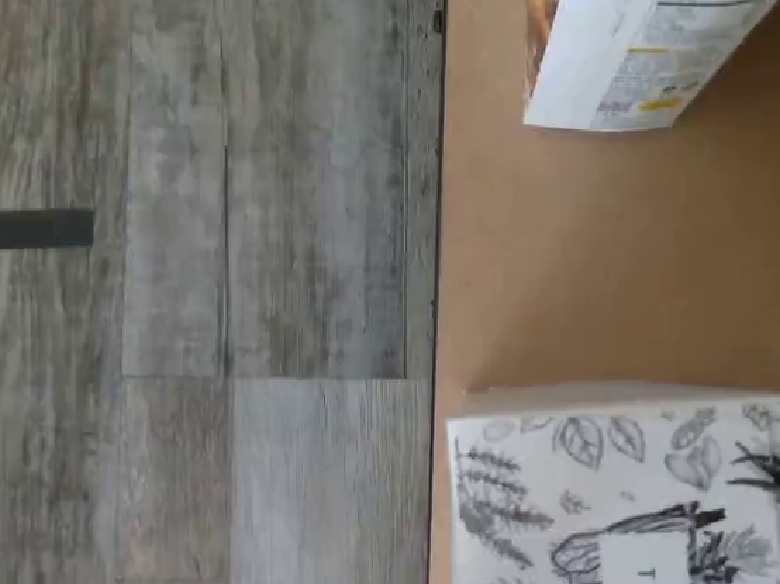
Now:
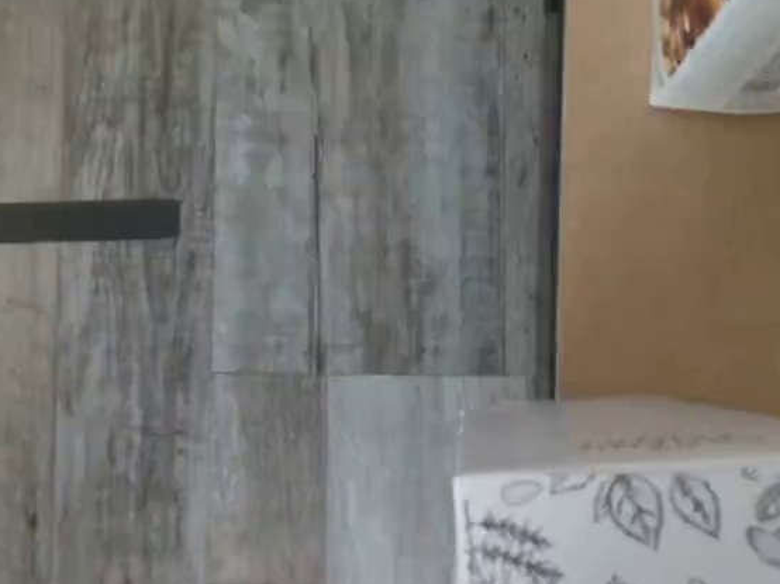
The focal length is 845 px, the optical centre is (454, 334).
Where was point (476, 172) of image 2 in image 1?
[380, 182]
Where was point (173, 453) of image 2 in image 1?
[84, 453]
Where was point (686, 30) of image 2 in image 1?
[534, 55]
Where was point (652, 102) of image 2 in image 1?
[525, 120]
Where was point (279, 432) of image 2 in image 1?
[187, 432]
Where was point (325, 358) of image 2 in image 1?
[233, 361]
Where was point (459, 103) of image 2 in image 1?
[364, 117]
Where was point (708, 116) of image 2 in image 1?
[578, 133]
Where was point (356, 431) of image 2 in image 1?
[262, 431]
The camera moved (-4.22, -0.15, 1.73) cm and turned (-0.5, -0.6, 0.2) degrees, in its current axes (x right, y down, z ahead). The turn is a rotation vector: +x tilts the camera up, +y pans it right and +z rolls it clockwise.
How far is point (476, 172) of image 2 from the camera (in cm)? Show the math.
In image 1: (380, 182)
Lens distortion: small
With the camera's turn undone = (380, 182) rotated by (0.5, 0.6, -0.2) degrees = (388, 175)
Parallax in x = 388 − 476 = -88 px
Pixels from centre = 388 − 454 = -66 px
Depth = (focal length × move right − pixels from centre × move ahead) / parallax = (845 × (-4.22) − (-66) × 1.73) / (-88) = (-3565.9 − (-114.18)) / (-88) = -3451.72 / (-88) = 39.2 cm
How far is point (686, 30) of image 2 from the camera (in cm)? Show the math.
In image 1: (534, 55)
Lens distortion: small
With the camera's turn undone = (534, 55) rotated by (0.5, 0.6, -0.2) degrees = (542, 46)
Parallax in x = 542 − 686 = -144 px
Pixels from centre = 542 − 454 = 88 px
Depth = (focal length × move right − pixels from centre × move ahead) / parallax = (845 × (-4.22) − 88 × 1.73) / (-144) = (-3565.9 − 152.24) / (-144) = -3718.14 / (-144) = 25.8 cm
